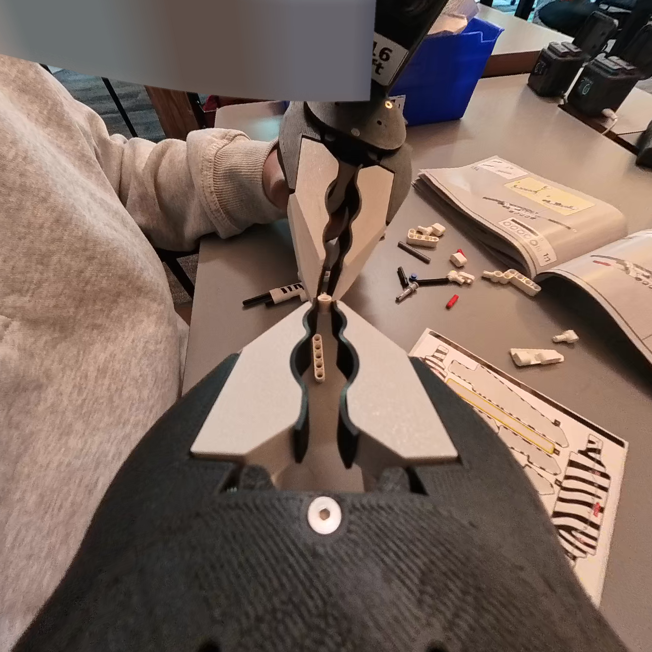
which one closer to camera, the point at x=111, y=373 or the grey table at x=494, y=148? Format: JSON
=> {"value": "point at x=111, y=373"}
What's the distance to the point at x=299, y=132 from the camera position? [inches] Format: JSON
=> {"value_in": 6.6}
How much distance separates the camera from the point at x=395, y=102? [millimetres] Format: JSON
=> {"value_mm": 403}
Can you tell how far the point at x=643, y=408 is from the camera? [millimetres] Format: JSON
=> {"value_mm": 191}
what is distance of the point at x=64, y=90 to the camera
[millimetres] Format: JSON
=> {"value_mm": 236}
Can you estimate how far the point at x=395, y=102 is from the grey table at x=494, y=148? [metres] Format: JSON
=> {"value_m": 0.159}
